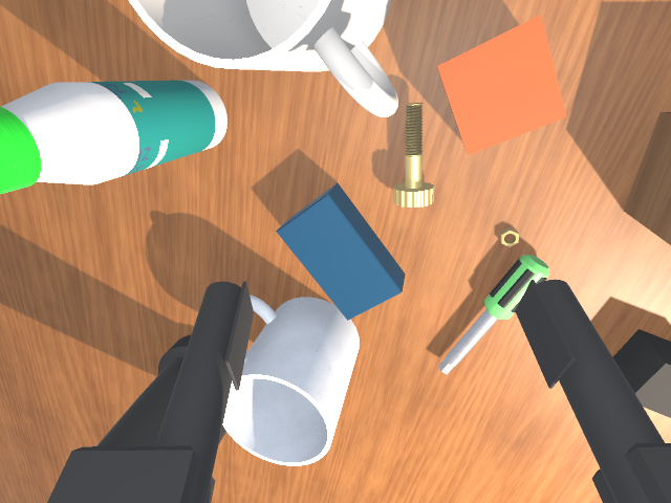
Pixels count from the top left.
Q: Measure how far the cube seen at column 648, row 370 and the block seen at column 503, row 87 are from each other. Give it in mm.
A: About 185 mm apart.
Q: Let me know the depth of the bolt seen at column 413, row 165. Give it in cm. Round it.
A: 21 cm, roughly.
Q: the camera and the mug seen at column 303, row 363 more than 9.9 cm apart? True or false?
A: true
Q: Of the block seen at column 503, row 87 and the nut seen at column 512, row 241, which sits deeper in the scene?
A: The nut is further away.
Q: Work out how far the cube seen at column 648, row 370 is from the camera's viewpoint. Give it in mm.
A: Roughly 218 mm from the viewpoint.
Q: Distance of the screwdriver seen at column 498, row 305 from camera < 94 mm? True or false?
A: false
